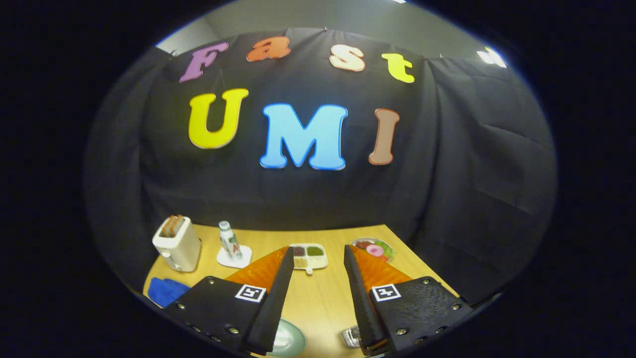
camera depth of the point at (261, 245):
59.2 centimeters
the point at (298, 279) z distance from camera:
45.1 centimeters
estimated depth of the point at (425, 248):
72.8 centimeters
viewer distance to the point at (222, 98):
41.9 centimeters
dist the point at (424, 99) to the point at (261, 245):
113.2 centimeters
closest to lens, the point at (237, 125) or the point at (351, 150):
The point at (237, 125)
